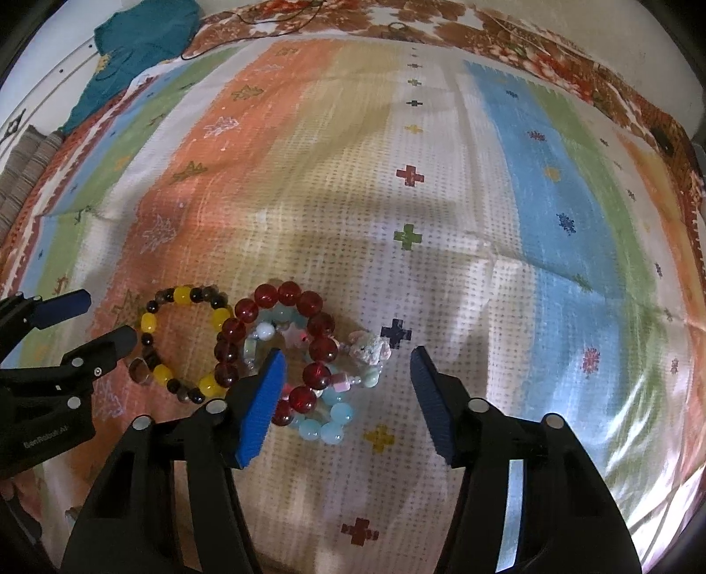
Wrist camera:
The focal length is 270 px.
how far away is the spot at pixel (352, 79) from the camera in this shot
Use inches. The distance from the camera to the spot at pixel (352, 79) is 9.5 in.
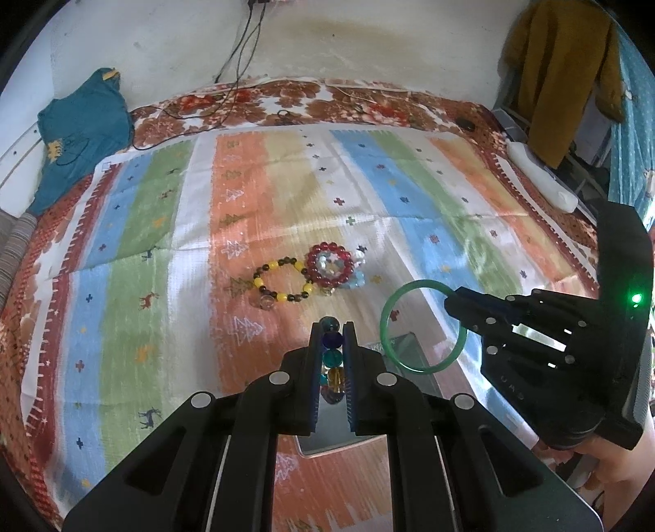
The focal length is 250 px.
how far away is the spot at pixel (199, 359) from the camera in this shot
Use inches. The distance from the camera to the spot at pixel (199, 359) is 9.9 in.
